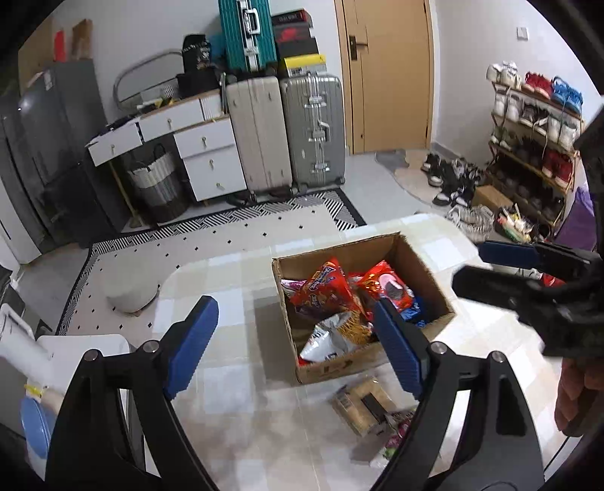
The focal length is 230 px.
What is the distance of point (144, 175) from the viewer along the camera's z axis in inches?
56.24

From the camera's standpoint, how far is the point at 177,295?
0.47 meters

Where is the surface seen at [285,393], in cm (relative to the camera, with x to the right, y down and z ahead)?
(-2.2, 24.8, 30.6)

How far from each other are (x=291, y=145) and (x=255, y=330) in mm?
1436

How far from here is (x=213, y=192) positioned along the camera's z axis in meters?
1.73

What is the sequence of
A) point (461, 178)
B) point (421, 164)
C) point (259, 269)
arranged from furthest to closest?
point (421, 164) > point (461, 178) > point (259, 269)

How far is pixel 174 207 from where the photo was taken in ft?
5.72

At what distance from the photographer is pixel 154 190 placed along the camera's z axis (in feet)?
5.07

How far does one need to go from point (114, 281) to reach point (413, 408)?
1.87m

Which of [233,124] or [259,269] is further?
[233,124]

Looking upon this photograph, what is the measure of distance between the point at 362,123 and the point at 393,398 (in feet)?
8.14

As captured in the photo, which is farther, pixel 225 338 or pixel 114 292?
pixel 114 292

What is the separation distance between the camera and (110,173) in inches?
57.95

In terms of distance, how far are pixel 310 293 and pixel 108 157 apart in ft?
6.07

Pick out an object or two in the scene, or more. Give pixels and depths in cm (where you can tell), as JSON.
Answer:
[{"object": "silver bag", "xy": [336, 337], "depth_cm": 29.8}, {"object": "cookie pack", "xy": [391, 289], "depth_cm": 34.9}, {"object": "tan pack", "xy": [362, 406], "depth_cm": 27.4}, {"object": "table", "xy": [234, 381], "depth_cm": 32.3}, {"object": "purple bag", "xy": [396, 434]}, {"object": "box", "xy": [423, 272], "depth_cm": 32.0}]

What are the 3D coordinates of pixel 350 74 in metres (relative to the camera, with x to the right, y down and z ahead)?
(0.504, -1.619, 1.849)

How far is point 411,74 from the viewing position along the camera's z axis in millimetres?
1904

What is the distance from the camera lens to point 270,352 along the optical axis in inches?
14.35
